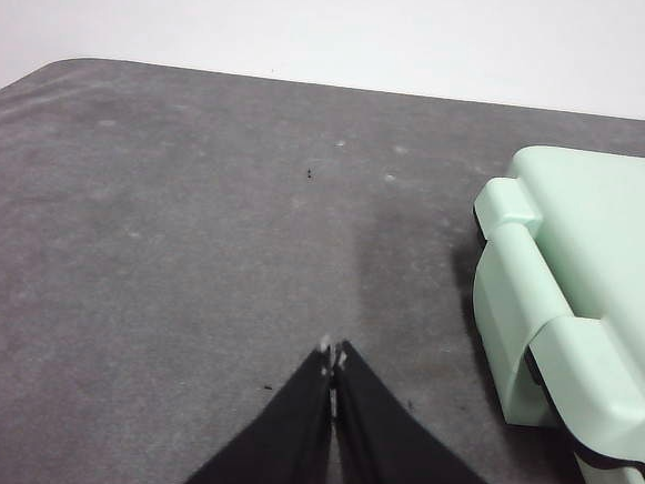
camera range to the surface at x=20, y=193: 38cm.
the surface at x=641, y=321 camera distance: 19cm.
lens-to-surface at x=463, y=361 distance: 28cm.
